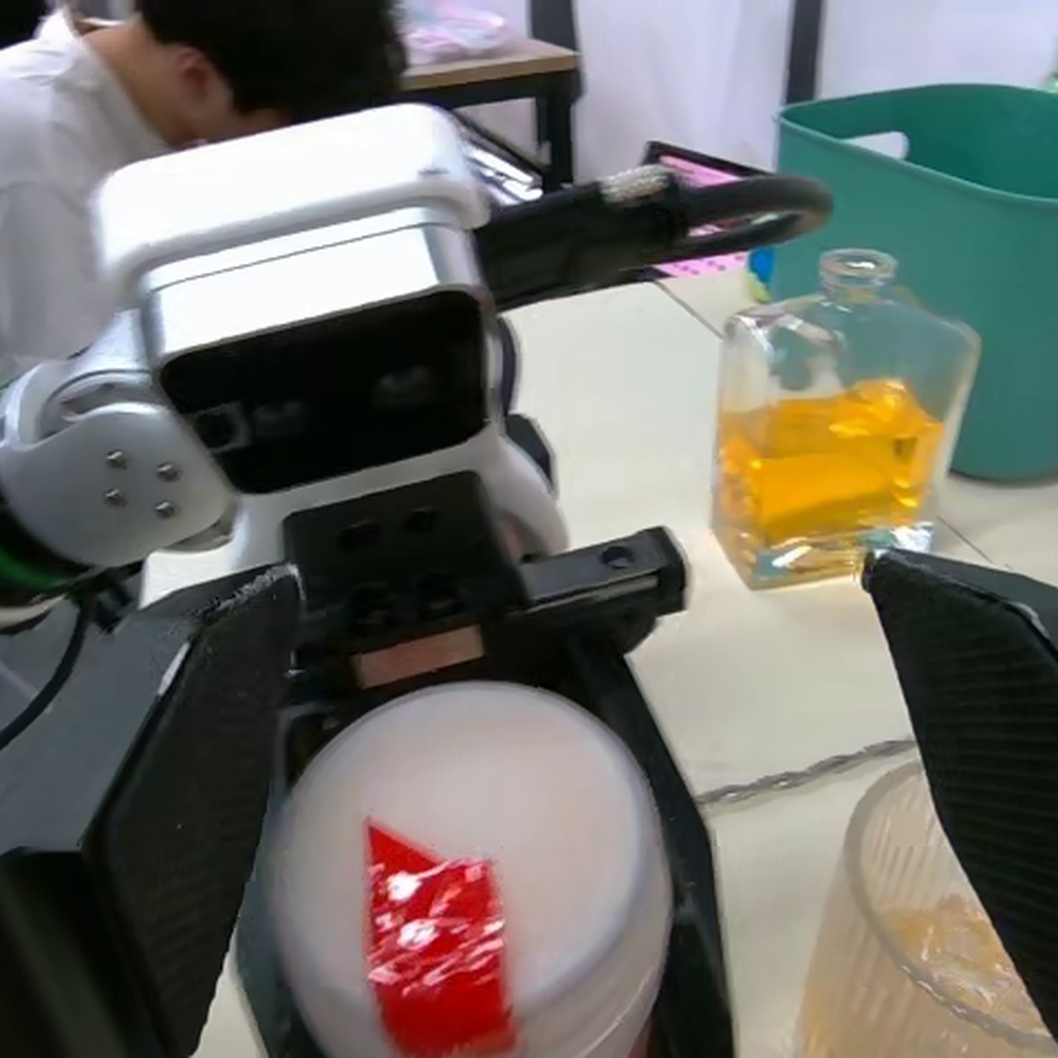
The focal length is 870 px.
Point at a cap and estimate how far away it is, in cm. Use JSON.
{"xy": [448, 882], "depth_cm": 8.1}
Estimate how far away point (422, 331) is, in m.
0.110
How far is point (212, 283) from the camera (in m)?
0.104
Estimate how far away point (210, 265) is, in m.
0.105
